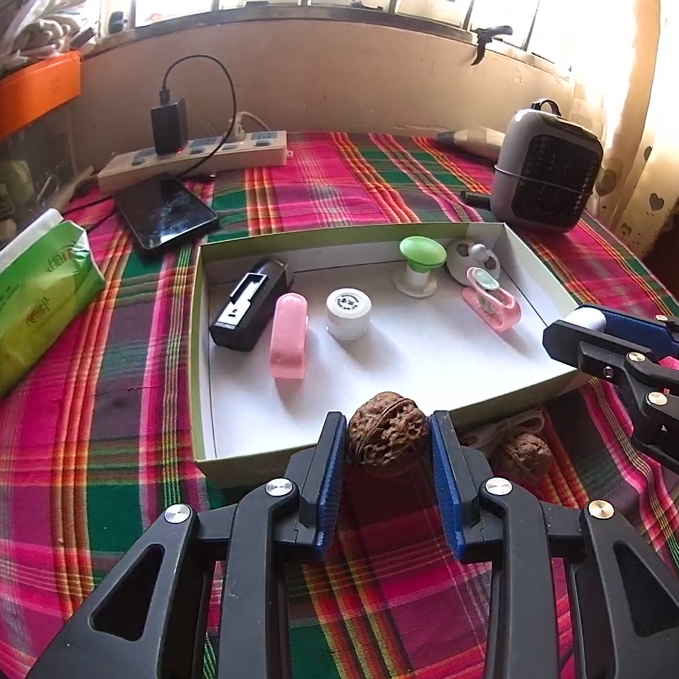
Q: what depth is the shallow green-rimmed box at pixel <532, 285> at
Reply in plain English.
A: The distance from the camera to the shallow green-rimmed box at pixel <532, 285> is 25.4 centimetres.
Q: Let's figure out how wide the pink case at pixel <288, 343> is. Reply in plain English.
A: The real width of the pink case at pixel <288, 343> is roughly 1.9 centimetres.
Q: Quick one: is the brown walnut at pixel <386, 433> under 6 centimetres wide? (Y/N)
A: Y
Q: Looking at this photo, is the white round cap at pixel <348, 312> or the heater at pixel <546, 184> farther from where the picture was taken? Reply in plain English.
A: Out of the white round cap at pixel <348, 312> and the heater at pixel <546, 184>, the one further from the camera is the heater.
Q: Tell me the width of the white round cap at pixel <348, 312> in the real world. Reply in plain English.
A: The physical width of the white round cap at pixel <348, 312> comes out to 2.5 centimetres.
Q: Which is closer to where the photo was taken from, the brown walnut at pixel <386, 433> or the green knob at pixel <421, 262>? Reply in plain English.
A: Between the brown walnut at pixel <386, 433> and the green knob at pixel <421, 262>, the lens is nearest to the brown walnut.
Q: Do you think the pink clip at pixel <490, 296> or the white knob at pixel <588, 321> is closer to the camera? Reply in plain English.
A: Between the pink clip at pixel <490, 296> and the white knob at pixel <588, 321>, the one closer to the camera is the white knob.
